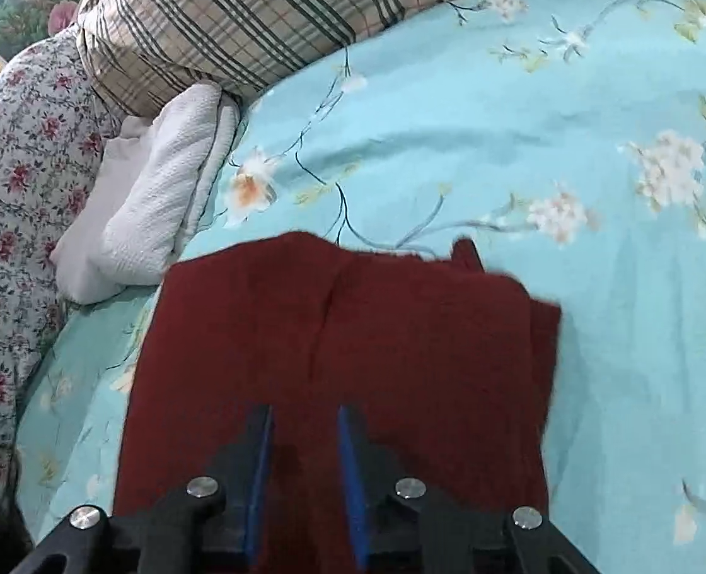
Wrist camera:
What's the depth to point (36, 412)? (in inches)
16.3 inches
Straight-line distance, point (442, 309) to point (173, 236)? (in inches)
15.4 inches
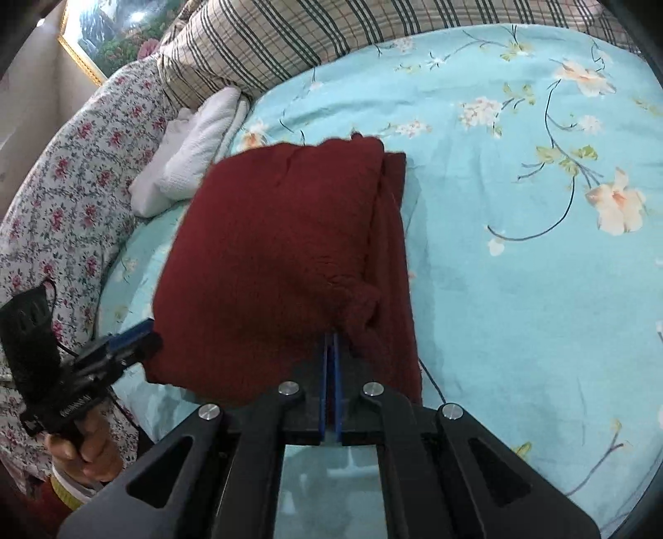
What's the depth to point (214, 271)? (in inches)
5.9 inches
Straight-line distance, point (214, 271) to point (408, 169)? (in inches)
7.1 inches
